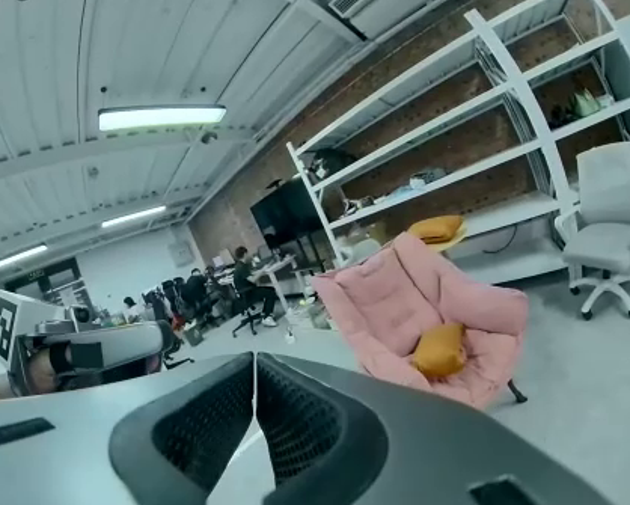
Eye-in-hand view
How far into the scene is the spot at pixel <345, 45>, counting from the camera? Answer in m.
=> 2.131
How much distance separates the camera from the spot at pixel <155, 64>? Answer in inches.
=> 49.5
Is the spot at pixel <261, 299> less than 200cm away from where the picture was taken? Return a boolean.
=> false
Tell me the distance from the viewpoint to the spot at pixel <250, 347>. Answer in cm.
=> 267.0
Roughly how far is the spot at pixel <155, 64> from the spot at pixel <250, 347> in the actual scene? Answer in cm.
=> 319.6
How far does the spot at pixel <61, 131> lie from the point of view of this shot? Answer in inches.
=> 44.3
